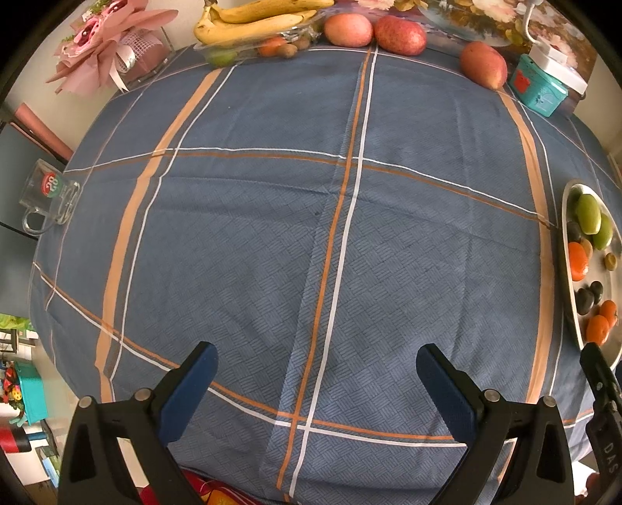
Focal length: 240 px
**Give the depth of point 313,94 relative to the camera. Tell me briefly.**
Maybe 20.7 centimeters.

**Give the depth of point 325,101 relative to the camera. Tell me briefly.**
Maybe 20.3 centimeters.

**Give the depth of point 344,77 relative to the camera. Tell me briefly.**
Maybe 20.9 centimeters.

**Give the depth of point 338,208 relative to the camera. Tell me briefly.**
Maybe 17.6 centimeters.

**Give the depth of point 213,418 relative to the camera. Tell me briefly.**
Maybe 15.0 centimeters.

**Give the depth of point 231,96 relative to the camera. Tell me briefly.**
Maybe 22.1 centimeters.

